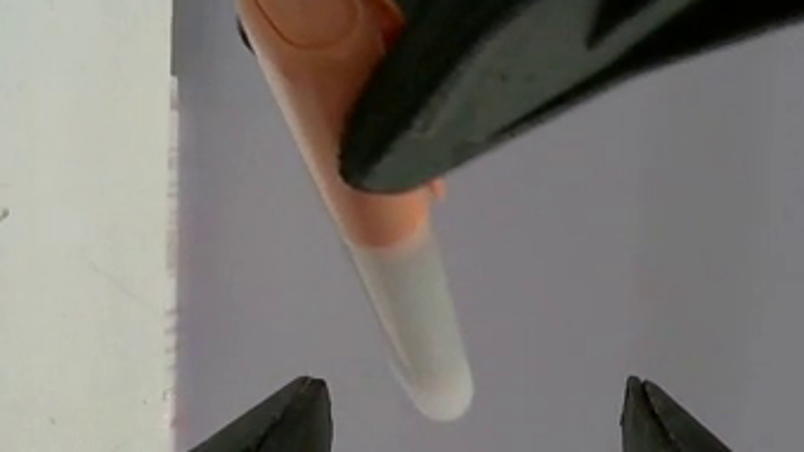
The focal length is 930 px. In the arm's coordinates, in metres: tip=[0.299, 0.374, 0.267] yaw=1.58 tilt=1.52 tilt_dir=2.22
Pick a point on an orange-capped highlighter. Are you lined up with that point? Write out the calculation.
Orange-capped highlighter: pixel (318, 27)
Where the gripper would land if lowered straight down: left of the image
Gap right in the image ≈ -0.024 m (measured parallel to the ground, though from here the point appears right of the landing spot)
Gap up in the image ≈ 0.056 m
Image right, in the arm's axes = (cos(yaw), sin(yaw)) = (cos(1.58), sin(1.58)) = (-0.009, 1.000)
Image up, in the arm's axes = (-sin(yaw), cos(yaw)) = (-1.000, -0.009)
Move = gap right × image right + gap up × image up = -0.024 × (-0.009, 1.000) + 0.056 × (-1.000, -0.009) = (-0.056, -0.025) m
Goal = tip + move = (0.299, 0.374) + (-0.056, -0.025) = (0.243, 0.349) m
Distance to move = √((-0.056)² + (-0.025)²) = 0.061 m
Lined up (within 0.02 m)? 0.061 ≥ 0.02, so no
